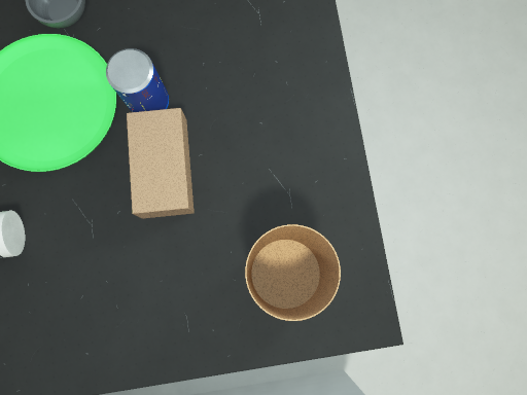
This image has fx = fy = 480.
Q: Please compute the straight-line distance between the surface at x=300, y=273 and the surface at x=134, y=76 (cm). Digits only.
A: 37.3
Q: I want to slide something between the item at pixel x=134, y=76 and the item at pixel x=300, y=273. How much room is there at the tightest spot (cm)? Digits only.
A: 26.6
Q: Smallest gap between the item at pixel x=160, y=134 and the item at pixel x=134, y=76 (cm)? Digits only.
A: 0.5
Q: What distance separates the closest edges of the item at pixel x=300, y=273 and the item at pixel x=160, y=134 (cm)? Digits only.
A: 11.6
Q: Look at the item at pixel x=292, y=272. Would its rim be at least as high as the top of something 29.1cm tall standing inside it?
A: no
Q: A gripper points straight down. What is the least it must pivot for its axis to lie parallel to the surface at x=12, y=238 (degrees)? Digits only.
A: 0
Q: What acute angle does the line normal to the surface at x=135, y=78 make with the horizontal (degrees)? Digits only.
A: 90
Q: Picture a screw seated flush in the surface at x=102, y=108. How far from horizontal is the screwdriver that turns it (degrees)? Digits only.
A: 88
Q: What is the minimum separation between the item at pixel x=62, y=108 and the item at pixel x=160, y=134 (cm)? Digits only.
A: 3.3
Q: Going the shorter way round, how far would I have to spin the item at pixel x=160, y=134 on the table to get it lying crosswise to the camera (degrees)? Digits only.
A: 84
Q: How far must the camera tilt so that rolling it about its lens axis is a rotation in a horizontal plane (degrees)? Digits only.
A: 10
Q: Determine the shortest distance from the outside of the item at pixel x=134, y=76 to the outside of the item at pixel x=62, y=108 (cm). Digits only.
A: 1.5
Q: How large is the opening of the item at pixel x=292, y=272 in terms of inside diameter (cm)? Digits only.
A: 10.7
